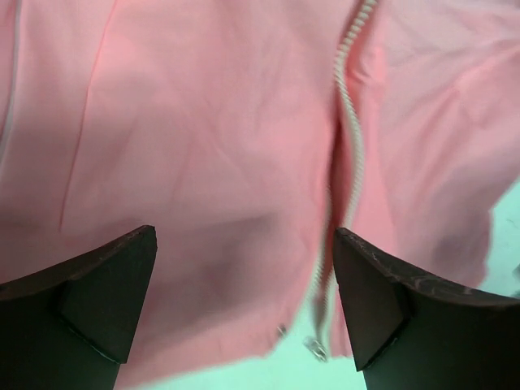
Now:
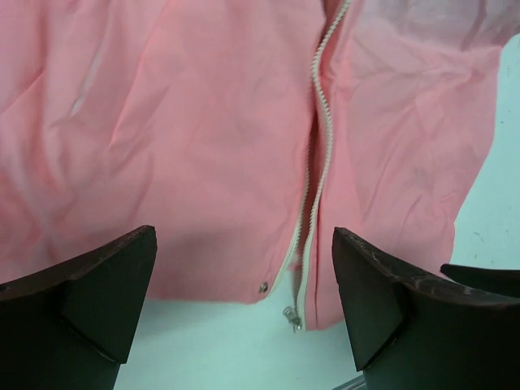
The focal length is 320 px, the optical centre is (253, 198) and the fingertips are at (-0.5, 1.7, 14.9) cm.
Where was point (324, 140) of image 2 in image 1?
[350, 157]
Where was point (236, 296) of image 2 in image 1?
[251, 351]
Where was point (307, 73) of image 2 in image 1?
[329, 75]
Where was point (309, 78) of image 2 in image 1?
[332, 81]
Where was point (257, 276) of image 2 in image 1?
[273, 323]
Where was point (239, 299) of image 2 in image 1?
[254, 353]
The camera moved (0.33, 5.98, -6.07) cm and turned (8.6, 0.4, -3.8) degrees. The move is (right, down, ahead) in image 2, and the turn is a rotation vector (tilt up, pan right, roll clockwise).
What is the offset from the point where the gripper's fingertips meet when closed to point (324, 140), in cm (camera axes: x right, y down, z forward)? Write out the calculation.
Match in image 1: (350, 157)
Lens distortion: small
With the camera's turn undone = (350, 157) rotated by (-8.6, -0.4, 3.8) degrees = (348, 212)
Parallax in y = 212 - 140 = 72 px
Pixels from centre = 212 - 198 = 14 px
Depth = (focal length · move down - pixels from centre · move ahead) / parallax = (320 · 5.98 - 14 · (-6.07)) / 72 = (1913.6 - (-84.98)) / 72 = 1998.58 / 72 = 27.8 cm
Right of the camera = (x - centre x) · depth / focal length = (324 - 253) · 27.8 / 320 = 6.2 cm
Down from the camera = (y - centre y) · depth / focal length = (140 - 198) · 27.8 / 320 = -5.0 cm
Offset = (right, down, depth) - fingertips = (6.2, -5.0, 27.8) - (-0.5, 1.7, 14.9) = (6.7, -6.7, 12.9) cm
Would closing now pinch that exact spot? no
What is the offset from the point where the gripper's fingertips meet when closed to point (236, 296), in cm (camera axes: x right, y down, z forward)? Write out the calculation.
Match in image 1: (251, 351)
Lens distortion: small
With the camera's turn undone = (251, 351) rotated by (-8.6, -0.4, 3.8) degrees = (236, 414)
Parallax in y = 414 - 296 = 118 px
Pixels from centre = 414 - 198 = 216 px
Depth = (focal length · move down - pixels from centre · move ahead) / parallax = (320 · 5.98 - 216 · (-6.07)) / 118 = (1913.6 - (-1311.12)) / 118 = 3224.72 / 118 = 27.3 cm
Right of the camera = (x - centre x) · depth / focal length = (236 - 253) · 27.3 / 320 = -1.5 cm
Down from the camera = (y - centre y) · depth / focal length = (296 - 198) · 27.3 / 320 = 8.4 cm
Offset = (right, down, depth) - fingertips = (-1.5, 8.4, 27.3) - (-0.5, 1.7, 14.9) = (-1.0, 6.7, 12.4) cm
Would closing now pinch that exact spot? no
